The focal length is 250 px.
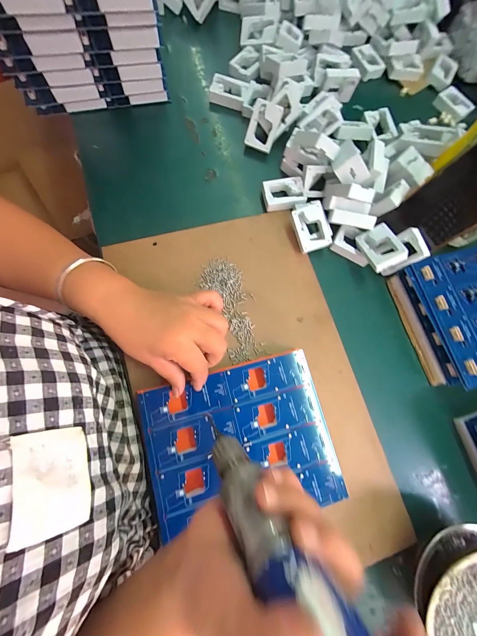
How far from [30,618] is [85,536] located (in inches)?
1.36

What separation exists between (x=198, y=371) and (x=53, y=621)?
16.6 centimetres

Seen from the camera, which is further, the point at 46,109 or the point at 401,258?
the point at 46,109

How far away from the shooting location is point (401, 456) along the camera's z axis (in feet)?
1.114

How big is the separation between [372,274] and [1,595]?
0.431 metres

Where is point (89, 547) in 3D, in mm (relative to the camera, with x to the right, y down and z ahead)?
(-91, 140, 154)

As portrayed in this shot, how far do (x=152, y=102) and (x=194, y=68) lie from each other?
10.6 cm

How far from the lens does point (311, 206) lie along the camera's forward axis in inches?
13.07

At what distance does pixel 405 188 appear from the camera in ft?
1.068

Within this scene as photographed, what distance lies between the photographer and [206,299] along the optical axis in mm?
265

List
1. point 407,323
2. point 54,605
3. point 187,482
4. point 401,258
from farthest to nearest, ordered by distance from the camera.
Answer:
point 407,323 → point 401,258 → point 187,482 → point 54,605

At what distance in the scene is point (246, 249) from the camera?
34.1 cm

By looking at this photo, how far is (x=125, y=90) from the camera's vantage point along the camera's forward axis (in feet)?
1.163

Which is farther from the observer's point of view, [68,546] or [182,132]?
[182,132]

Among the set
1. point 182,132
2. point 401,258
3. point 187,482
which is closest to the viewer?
point 187,482

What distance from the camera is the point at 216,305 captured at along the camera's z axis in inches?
10.61

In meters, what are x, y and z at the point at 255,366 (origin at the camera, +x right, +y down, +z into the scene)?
(0.020, 0.056, 0.289)

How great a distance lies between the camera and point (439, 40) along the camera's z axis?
1.449 feet

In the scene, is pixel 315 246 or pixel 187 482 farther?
pixel 315 246

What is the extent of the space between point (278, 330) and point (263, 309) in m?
0.034

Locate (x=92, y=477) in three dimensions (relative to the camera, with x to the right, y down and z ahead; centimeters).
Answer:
(-9.9, 10.8, 17.1)

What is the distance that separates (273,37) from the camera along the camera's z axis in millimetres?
395

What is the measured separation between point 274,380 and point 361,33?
61.9cm
